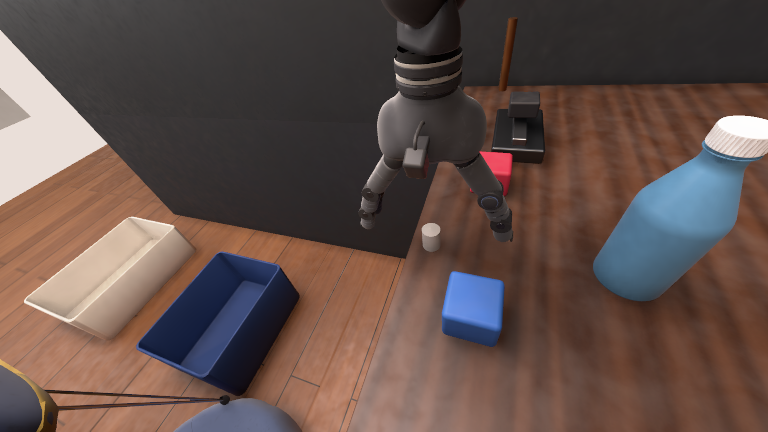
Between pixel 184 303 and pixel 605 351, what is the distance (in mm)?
1484

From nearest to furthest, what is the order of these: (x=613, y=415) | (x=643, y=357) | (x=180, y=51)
(x=613, y=415), (x=643, y=357), (x=180, y=51)

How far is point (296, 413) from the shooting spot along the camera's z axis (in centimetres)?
108.1

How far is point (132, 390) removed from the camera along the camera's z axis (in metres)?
1.230

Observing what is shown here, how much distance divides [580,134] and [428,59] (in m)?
0.490

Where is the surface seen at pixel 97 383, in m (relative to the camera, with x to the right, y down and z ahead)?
(-1.288, 0.753, 1.274)

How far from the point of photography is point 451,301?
0.995 ft

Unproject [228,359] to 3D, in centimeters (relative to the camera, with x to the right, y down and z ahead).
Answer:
(-57.5, 53.1, 104.8)

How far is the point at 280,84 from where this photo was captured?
0.989 metres

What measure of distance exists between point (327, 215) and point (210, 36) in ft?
2.747

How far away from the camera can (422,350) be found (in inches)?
12.61

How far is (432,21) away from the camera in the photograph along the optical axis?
20.5 cm

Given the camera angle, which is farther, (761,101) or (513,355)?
(761,101)

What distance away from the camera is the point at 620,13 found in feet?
1.945

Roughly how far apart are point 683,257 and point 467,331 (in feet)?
0.687

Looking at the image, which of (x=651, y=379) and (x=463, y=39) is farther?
(x=463, y=39)

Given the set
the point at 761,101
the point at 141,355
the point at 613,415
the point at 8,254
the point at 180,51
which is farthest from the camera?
the point at 8,254

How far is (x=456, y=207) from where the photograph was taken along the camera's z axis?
0.470 metres

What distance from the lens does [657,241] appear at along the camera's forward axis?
26.4cm

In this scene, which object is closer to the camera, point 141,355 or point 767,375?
point 767,375

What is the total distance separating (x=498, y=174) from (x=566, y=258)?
0.498 ft

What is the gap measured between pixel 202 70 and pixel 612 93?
4.249ft

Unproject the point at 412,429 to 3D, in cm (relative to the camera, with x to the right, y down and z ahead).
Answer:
(2.7, 20.4, 27.1)
